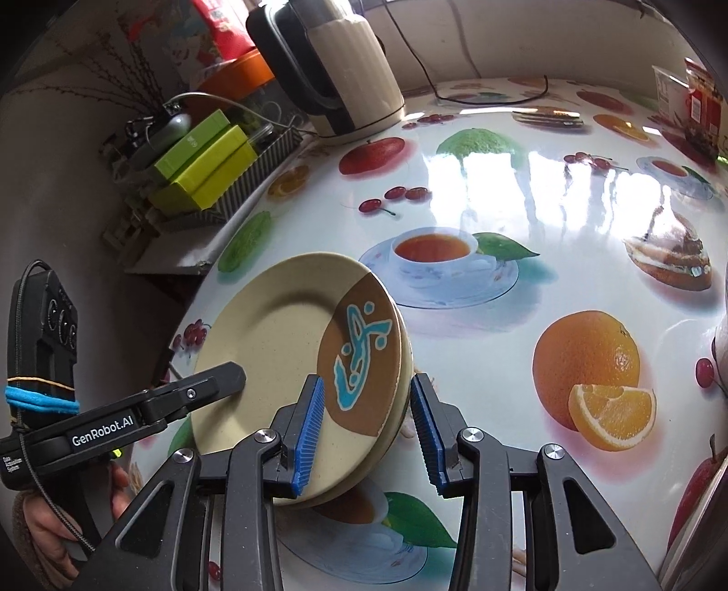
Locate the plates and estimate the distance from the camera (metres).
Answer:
(282,346), 0.158 metres

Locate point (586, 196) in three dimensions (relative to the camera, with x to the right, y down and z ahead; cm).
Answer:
(17.0, -8.5, 14.9)

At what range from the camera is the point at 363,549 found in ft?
0.332

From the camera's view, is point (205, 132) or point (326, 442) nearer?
point (326, 442)

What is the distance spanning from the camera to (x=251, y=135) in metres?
0.418

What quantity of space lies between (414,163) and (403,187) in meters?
0.042

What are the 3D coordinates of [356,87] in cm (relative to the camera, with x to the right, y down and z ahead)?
(-0.9, -28.1, 27.4)

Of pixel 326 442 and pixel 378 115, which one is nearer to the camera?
pixel 326 442

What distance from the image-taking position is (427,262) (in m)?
0.177

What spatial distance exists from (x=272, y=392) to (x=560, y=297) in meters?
0.170

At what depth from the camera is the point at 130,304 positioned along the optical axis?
0.737 m

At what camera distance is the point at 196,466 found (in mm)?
60

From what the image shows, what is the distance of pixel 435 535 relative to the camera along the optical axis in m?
0.094

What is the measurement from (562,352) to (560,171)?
162 millimetres

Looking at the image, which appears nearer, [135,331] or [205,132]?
[205,132]

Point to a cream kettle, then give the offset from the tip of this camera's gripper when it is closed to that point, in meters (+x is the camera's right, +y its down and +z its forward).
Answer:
(337, 68), offset (-0.033, -0.332, 0.120)

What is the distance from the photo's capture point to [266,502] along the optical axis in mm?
56

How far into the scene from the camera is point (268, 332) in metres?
0.168

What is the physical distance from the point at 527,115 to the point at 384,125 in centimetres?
19.1
